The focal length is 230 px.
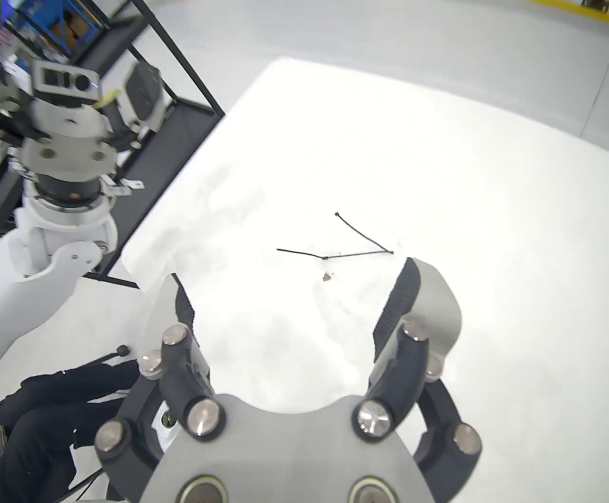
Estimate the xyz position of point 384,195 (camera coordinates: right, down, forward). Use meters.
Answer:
(0.134, -0.081, 0.341)

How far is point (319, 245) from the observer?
13.91 inches

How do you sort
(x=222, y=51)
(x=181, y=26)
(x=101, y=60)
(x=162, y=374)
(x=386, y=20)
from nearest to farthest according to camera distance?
1. (x=162, y=374)
2. (x=101, y=60)
3. (x=386, y=20)
4. (x=222, y=51)
5. (x=181, y=26)

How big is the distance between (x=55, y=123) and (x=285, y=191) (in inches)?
11.51

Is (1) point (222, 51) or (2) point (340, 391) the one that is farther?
(1) point (222, 51)

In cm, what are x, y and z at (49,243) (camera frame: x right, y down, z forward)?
(-28.4, -0.8, 25.1)

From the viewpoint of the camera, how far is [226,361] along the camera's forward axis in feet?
1.136

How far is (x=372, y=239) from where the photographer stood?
32.8cm

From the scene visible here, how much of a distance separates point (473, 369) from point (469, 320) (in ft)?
0.173

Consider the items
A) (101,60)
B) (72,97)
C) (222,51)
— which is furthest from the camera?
(222,51)

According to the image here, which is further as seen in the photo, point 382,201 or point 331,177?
point 331,177

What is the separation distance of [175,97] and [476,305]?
1159 millimetres

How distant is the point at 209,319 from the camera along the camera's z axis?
378mm

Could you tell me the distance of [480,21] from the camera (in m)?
1.086

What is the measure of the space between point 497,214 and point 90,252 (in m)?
0.528

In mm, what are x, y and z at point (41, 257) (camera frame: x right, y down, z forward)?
(-299, 9, 253)

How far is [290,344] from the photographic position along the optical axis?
0.322 metres

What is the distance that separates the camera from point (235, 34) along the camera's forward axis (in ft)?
5.842

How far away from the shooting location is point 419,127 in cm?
35.5

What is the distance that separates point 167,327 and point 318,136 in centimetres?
41.7

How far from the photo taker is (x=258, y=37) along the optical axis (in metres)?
1.660

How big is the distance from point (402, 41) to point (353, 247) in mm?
1589

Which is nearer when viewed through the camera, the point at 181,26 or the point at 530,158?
the point at 530,158
